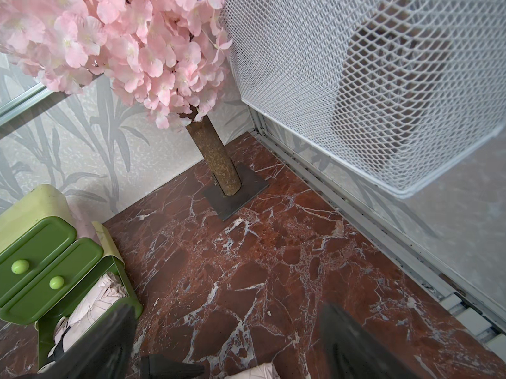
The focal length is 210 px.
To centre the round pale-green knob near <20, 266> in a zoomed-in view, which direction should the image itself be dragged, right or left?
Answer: right
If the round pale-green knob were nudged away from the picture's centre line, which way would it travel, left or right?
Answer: left
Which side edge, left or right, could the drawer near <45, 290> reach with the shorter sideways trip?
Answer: left
